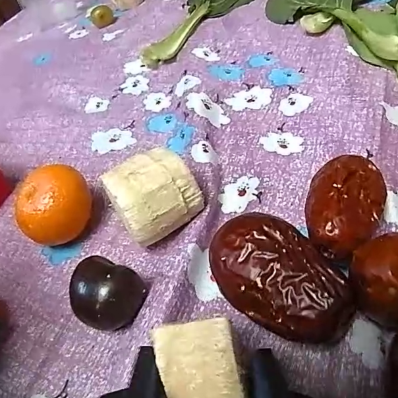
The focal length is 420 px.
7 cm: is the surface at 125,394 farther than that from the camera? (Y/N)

Y

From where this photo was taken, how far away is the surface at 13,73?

Its depth is about 35.9 cm.

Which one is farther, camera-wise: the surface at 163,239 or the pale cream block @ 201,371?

I'd go with the surface at 163,239.

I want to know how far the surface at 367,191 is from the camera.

Its depth is about 13.9 cm.

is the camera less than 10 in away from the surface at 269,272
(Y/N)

Y

